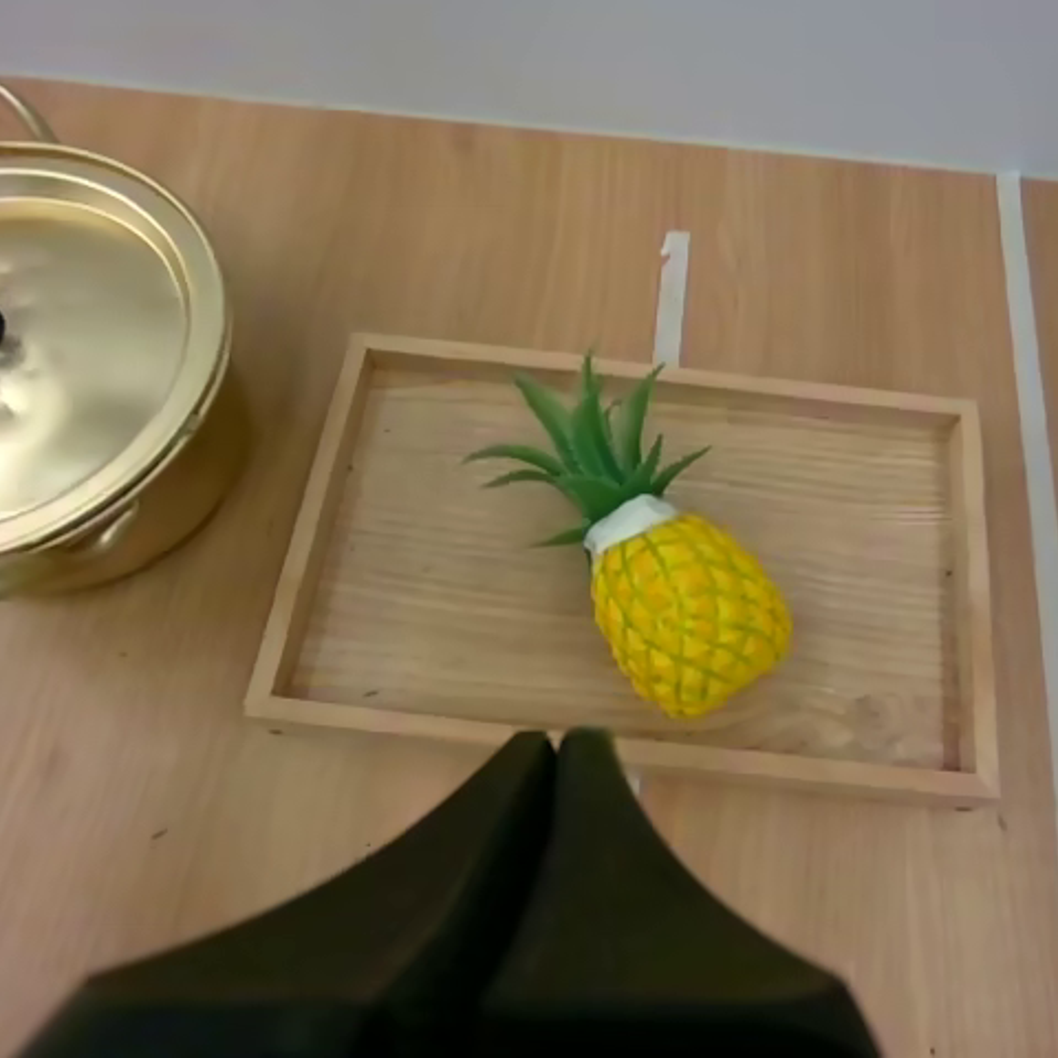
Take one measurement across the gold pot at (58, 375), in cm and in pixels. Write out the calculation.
Actual span ~ 15.9 cm
Edge pixels: (100, 157), (100, 585)
Span in the image = 585 - 157 = 428 px
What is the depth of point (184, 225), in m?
0.306
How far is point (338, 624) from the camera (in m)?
0.319
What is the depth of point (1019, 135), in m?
0.410
